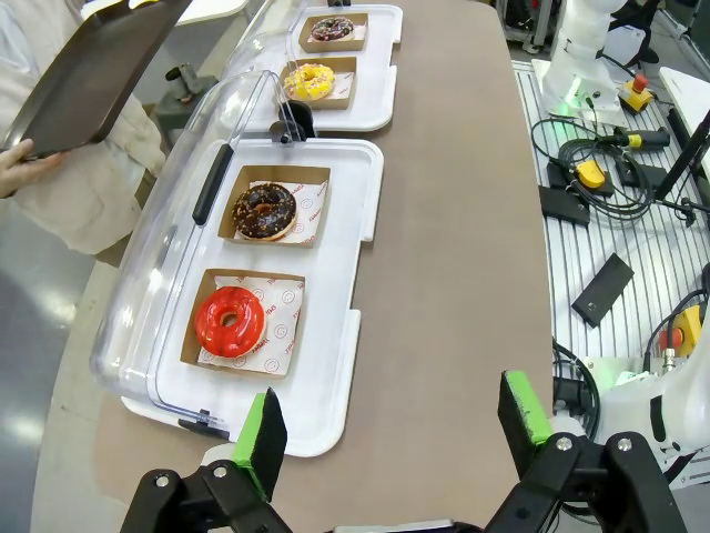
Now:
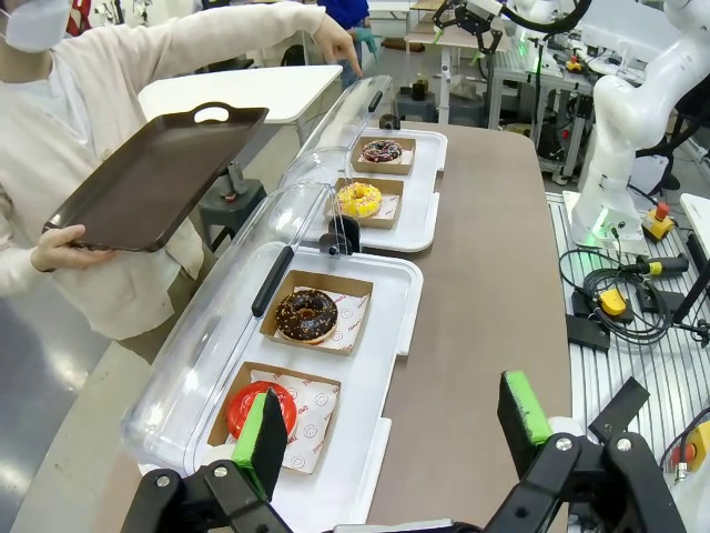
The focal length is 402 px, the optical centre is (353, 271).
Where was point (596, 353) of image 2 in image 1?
[575, 227]
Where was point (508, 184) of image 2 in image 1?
[472, 54]
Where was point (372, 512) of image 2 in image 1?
[350, 410]
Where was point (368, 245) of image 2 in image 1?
[323, 129]
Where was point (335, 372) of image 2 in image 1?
[299, 266]
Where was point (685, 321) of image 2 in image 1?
[668, 198]
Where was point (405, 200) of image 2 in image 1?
[360, 76]
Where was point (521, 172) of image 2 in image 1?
[485, 40]
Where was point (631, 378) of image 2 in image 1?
[614, 254]
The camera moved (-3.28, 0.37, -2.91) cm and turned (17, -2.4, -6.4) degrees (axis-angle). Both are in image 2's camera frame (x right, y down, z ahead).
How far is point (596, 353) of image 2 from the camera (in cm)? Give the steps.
Same point in image 1: (575, 227)
Lens distortion: too large to triangulate
Depth by eye ≈ 69.6 cm
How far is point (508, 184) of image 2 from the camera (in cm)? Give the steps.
Same point in image 1: (472, 54)
Lens distortion: too large to triangulate
Depth by eye ≈ 85.1 cm
